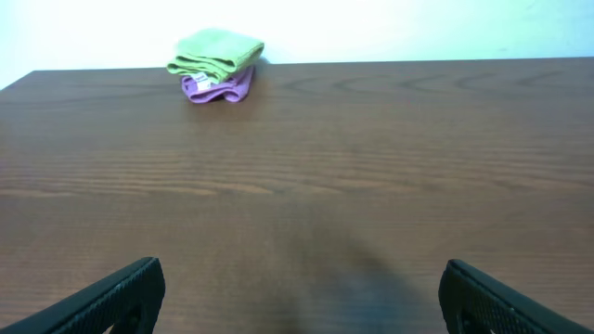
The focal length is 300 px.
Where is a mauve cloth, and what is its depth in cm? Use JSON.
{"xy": [234, 88], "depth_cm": 46.4}
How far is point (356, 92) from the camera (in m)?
0.492
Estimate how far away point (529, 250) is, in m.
0.264
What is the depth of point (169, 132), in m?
0.421
